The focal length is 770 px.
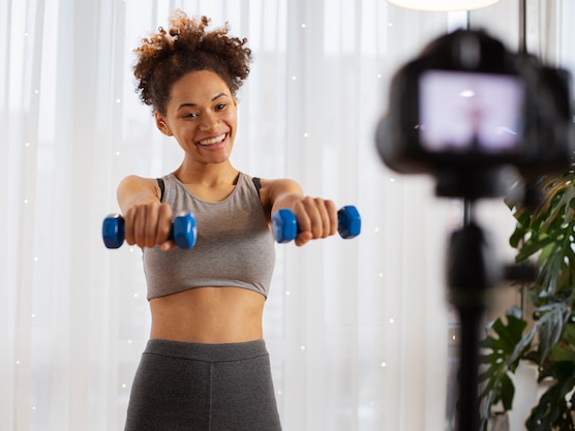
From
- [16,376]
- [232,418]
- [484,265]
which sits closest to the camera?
[484,265]

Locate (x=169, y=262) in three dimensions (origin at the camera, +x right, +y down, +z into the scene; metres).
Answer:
(-0.19, 0.08, 1.27)

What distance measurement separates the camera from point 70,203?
2.55 meters

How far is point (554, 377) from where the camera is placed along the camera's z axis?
8.19 ft

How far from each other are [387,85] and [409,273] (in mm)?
2397

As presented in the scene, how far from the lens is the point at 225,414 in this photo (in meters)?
1.23

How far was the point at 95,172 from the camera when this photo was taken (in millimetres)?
2559

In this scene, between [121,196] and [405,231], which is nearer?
[121,196]

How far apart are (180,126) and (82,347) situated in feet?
4.78

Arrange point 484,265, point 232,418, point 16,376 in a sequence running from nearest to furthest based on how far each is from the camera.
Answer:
point 484,265 → point 232,418 → point 16,376

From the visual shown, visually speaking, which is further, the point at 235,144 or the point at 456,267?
the point at 235,144

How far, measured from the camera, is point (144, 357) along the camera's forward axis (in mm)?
1290

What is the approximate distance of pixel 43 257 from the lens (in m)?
2.57

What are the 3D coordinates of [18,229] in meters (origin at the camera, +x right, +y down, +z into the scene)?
(-0.89, 0.05, 2.54)

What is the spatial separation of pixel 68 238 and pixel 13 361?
1.45 feet

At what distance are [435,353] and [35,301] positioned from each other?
1396 millimetres

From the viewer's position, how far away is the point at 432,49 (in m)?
0.35

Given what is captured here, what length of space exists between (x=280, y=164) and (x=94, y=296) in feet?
2.51

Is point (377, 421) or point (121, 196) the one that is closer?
point (121, 196)

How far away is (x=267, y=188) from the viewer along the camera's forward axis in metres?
1.35

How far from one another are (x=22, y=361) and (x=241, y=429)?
1.51m

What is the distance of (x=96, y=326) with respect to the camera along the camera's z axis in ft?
8.36

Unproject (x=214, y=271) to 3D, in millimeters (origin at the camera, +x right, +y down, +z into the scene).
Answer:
(-120, 92, 1262)
